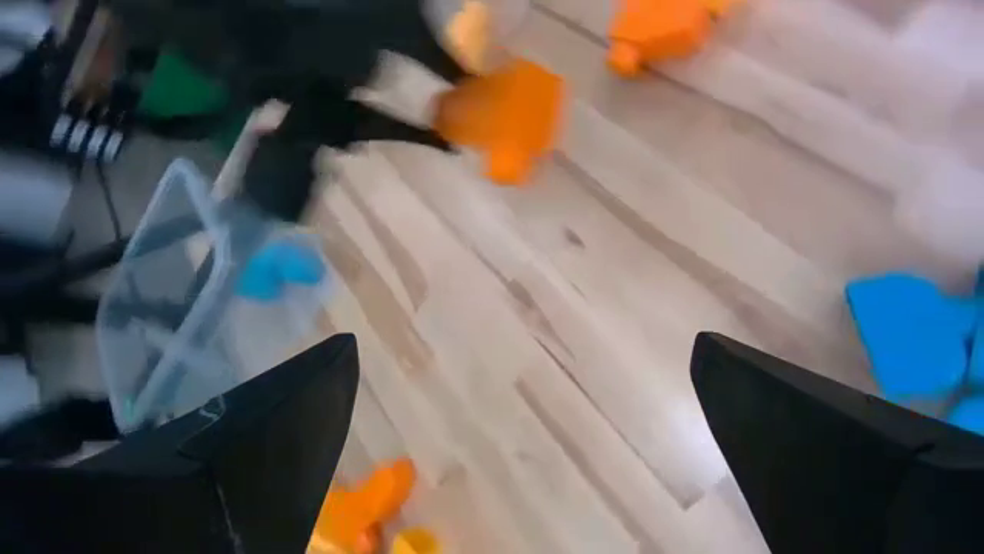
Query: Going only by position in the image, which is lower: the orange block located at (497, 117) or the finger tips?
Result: the finger tips
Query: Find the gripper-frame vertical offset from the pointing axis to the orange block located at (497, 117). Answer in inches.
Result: 1.6 up
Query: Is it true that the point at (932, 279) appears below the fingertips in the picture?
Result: no
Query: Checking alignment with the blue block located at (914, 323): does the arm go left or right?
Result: right
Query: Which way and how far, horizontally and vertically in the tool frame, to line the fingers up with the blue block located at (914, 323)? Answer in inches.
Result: 8.3 right, then 2.4 down
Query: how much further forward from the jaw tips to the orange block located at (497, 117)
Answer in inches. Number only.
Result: 6.6
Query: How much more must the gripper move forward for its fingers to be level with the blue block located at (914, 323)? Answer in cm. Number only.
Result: 13.8
